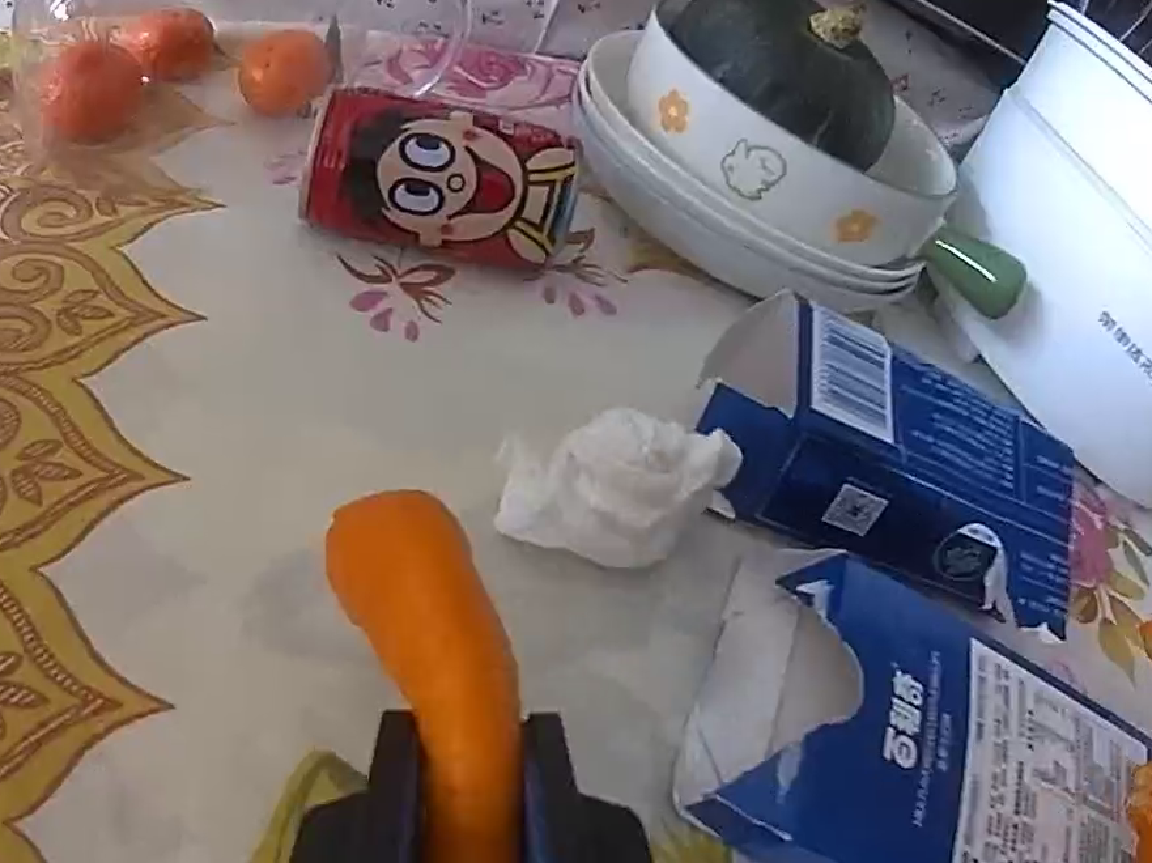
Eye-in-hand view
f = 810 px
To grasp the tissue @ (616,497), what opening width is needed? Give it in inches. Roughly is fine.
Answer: 2 in
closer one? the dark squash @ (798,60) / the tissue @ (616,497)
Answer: the tissue
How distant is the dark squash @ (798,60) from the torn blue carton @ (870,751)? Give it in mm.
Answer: 236 mm
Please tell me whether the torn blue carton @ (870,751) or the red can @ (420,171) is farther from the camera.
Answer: the red can
